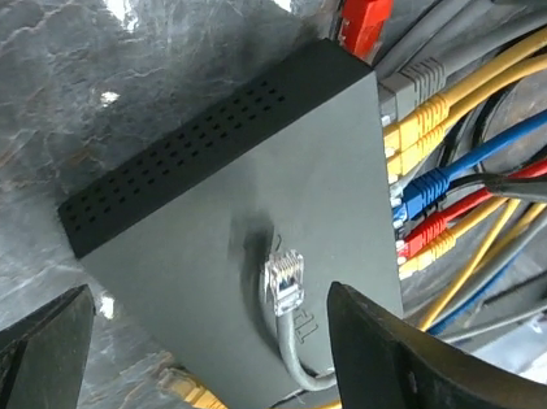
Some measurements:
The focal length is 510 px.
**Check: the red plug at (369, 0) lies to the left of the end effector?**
No

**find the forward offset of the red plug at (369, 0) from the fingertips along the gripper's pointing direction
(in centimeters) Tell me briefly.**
6.7 cm along the approach axis.

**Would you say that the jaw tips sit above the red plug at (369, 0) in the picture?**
No.

